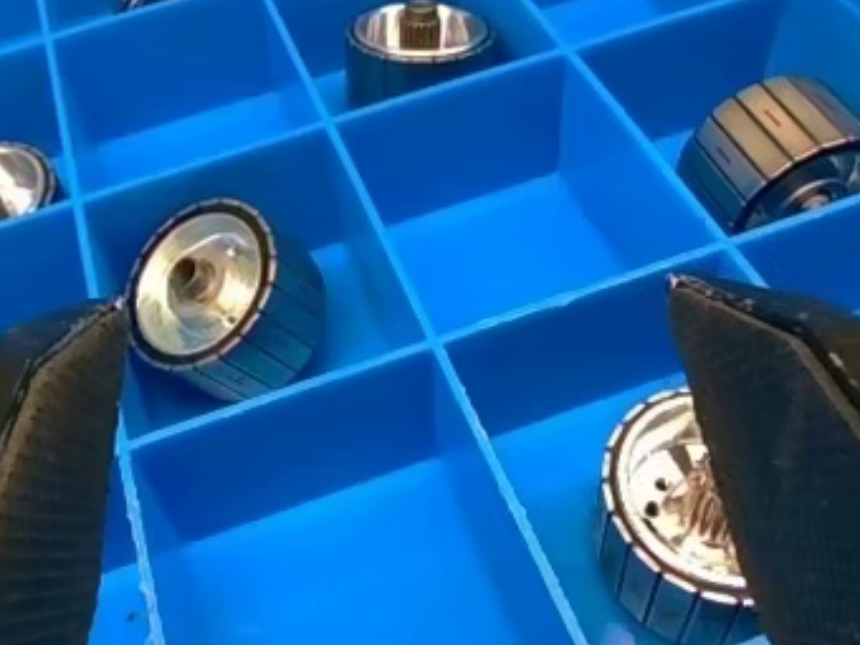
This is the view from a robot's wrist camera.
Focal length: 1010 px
Width of the metal roller located at 226,297 greater than 3.2 inches?
no
Estimate the camera's range to the metal roller located at 226,297. Report lengths in inches.
Looks like 7.5 inches.
